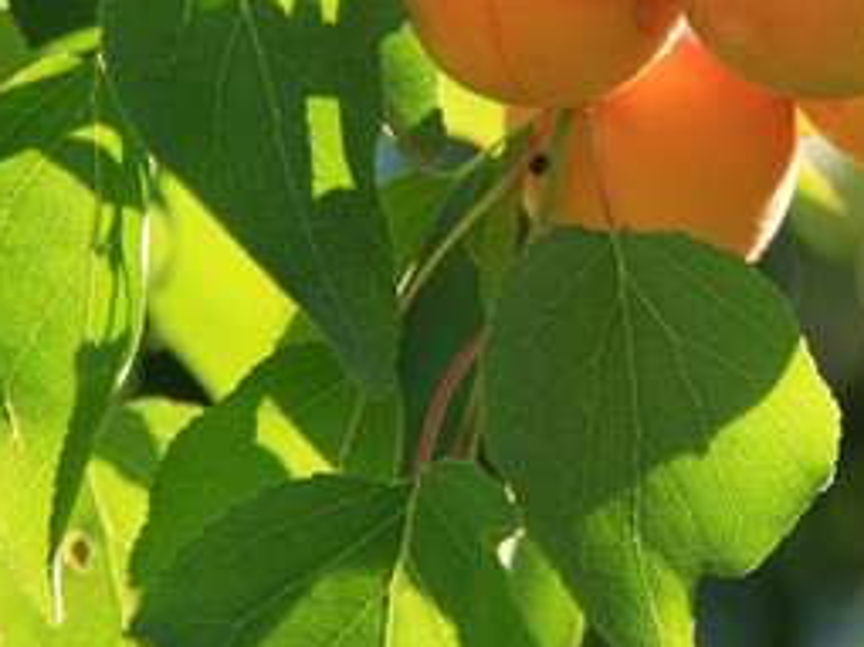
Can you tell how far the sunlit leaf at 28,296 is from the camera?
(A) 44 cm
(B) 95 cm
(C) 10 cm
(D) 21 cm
A
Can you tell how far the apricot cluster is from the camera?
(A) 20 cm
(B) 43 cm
B
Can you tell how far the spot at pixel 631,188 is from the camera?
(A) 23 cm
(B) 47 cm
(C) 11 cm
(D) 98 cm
B
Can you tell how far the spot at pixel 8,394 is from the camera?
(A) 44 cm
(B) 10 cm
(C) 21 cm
A
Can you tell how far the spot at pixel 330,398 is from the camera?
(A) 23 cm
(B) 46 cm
B
